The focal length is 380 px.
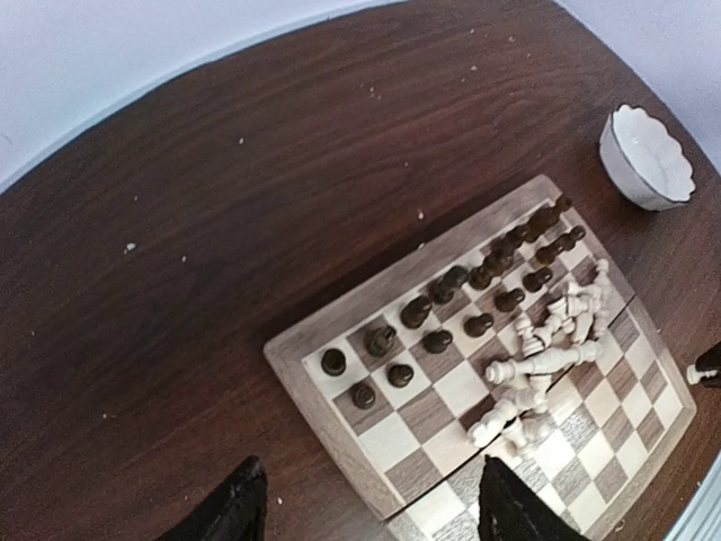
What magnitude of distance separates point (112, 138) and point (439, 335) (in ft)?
1.22

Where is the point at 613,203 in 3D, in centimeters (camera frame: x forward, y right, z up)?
(35.3, 26.6, 8.6)

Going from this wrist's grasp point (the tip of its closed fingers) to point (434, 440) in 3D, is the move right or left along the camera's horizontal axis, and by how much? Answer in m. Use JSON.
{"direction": "right", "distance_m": 0.041}

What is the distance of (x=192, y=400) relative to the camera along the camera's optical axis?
0.25 metres

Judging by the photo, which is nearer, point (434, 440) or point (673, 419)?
point (434, 440)

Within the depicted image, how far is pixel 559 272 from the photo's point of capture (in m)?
0.29

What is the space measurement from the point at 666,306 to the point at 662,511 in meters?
0.21

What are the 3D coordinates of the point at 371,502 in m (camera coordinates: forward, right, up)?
(0.219, 0.000, -0.143)

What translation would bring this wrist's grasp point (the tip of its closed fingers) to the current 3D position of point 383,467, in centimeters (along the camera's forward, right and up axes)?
(13.5, 0.7, -6.8)

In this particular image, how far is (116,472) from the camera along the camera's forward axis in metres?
0.22

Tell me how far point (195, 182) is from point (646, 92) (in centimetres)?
64.7

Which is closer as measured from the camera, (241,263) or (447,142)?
(241,263)

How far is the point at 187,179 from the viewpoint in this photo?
30.5 cm

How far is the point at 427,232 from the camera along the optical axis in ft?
1.03

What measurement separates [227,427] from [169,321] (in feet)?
0.30

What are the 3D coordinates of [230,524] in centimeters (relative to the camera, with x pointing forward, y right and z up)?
(6.7, -3.0, -5.2)

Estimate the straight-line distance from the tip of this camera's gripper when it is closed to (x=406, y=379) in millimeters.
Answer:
144

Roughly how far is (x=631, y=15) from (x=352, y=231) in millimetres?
645

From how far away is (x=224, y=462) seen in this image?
0.24m

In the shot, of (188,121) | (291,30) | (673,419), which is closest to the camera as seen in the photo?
(673,419)

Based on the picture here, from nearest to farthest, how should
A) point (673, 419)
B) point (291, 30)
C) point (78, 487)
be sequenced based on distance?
point (78, 487) → point (673, 419) → point (291, 30)

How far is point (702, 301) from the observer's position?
332mm

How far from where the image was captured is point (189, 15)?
1.005 feet

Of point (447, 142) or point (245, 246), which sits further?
point (447, 142)

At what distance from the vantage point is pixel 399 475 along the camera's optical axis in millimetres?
227

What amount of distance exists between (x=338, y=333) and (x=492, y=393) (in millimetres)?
117

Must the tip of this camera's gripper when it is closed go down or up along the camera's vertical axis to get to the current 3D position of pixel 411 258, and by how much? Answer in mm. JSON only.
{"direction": "up", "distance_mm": 70}
